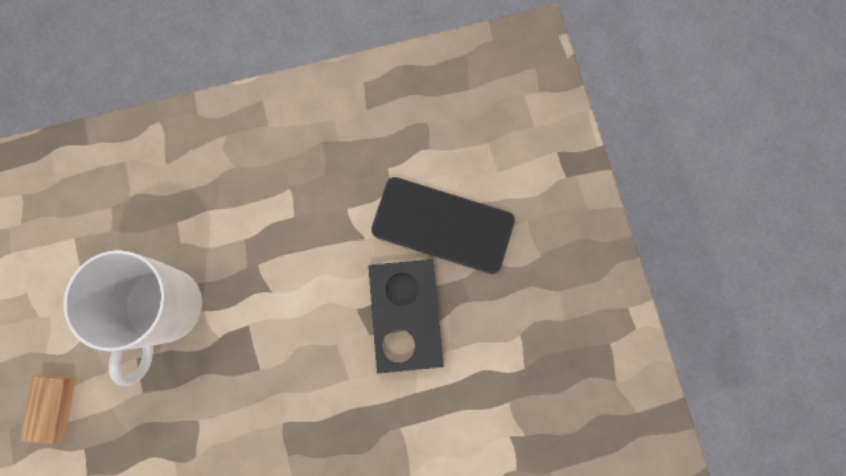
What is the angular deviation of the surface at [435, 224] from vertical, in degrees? 90
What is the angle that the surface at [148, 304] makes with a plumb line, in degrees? 90
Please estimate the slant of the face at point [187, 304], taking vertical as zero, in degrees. 3
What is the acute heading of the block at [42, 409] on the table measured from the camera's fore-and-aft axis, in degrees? 6
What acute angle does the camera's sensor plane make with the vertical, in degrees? 81
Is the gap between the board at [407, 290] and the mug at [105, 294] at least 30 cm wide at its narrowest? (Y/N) N
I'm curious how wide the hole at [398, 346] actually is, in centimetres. 4
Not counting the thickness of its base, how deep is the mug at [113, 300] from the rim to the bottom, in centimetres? 10
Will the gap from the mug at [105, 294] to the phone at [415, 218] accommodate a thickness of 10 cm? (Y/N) Y
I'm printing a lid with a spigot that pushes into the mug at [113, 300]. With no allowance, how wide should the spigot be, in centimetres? 9
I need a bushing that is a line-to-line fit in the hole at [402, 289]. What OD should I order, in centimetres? 4
